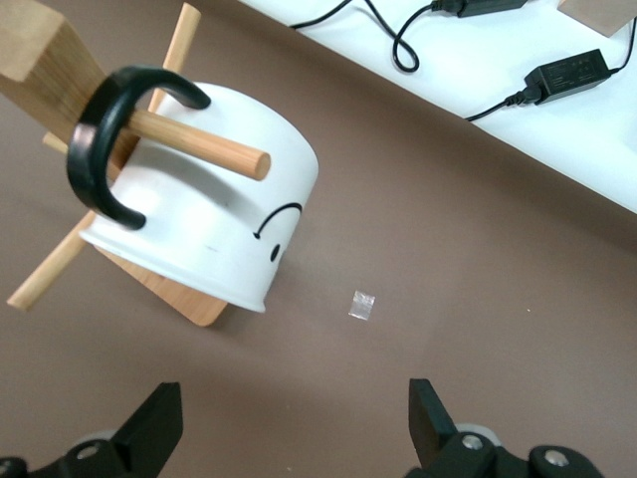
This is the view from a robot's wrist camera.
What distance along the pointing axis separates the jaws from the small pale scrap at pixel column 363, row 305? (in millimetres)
287 millimetres
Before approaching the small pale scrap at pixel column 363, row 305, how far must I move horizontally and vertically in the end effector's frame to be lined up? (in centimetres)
Right by 5.9 centimetres, down by 3.6 centimetres
